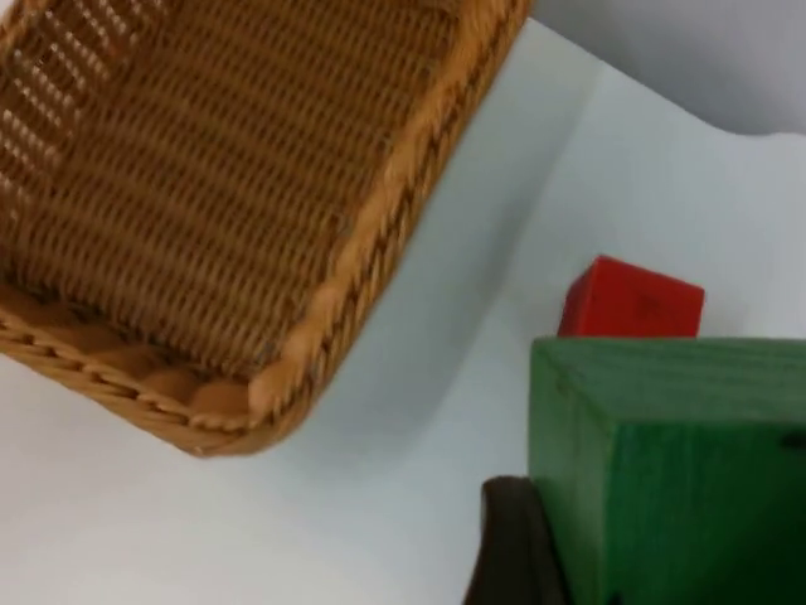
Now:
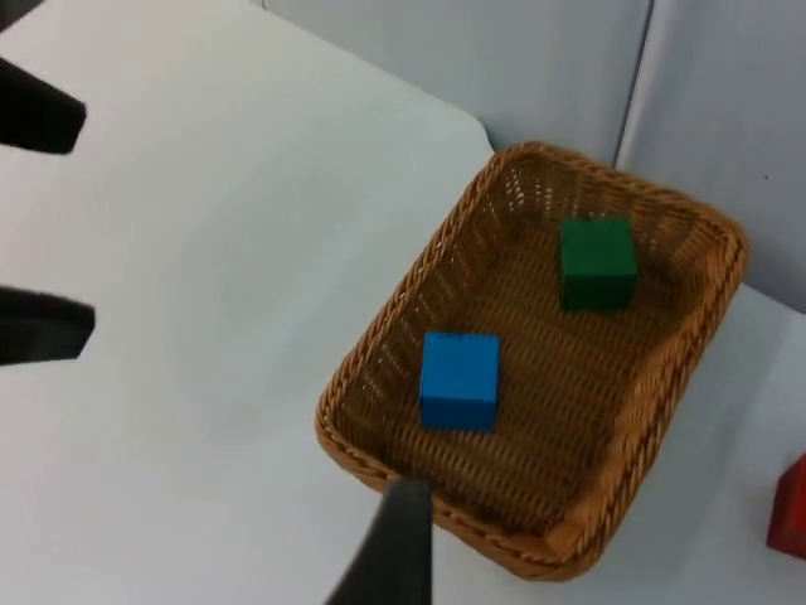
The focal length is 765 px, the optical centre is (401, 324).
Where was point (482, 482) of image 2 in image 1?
[167, 309]
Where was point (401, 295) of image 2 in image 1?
[15, 19]
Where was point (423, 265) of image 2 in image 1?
out of view
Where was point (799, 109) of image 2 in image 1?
out of view
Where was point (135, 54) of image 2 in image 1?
out of view
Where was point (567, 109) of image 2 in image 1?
out of view
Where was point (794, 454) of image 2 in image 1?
[586, 254]
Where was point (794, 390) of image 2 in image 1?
[594, 170]
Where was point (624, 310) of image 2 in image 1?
[381, 58]
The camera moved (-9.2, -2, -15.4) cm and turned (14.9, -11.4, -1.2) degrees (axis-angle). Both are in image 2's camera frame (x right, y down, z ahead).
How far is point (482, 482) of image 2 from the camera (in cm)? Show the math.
In image 1: (167, 309)
Lens distortion: small
With the camera's turn undone = (167, 309) rotated by (-14.9, 11.4, 1.2) degrees = (321, 505)
Shift in x = 321 - 482 = -161 px
Pixels from centre = 321 - 401 = -80 px
Depth = (focal length * move right - pixels from centre * move ahead) / shift = (765 * (-9.2) - (-80) * (-15.4)) / (-161) = (-7038 - 1232) / (-161) = -8270 / (-161) = 51.4 cm
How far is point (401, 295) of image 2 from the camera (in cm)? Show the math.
In image 1: (15, 19)
Lens distortion: small
With the camera's turn undone = (15, 19) rotated by (-14.9, 11.4, 1.2) degrees = (212, 241)
Shift in x = 212 - 401 = -189 px
Pixels from centre = 212 - 401 = -189 px
Depth = (focal length * move right - pixels from centre * move ahead) / shift = (765 * (-9.2) - (-189) * (-15.4)) / (-189) = (-7038 - 2910.6) / (-189) = -9948.6 / (-189) = 52.6 cm
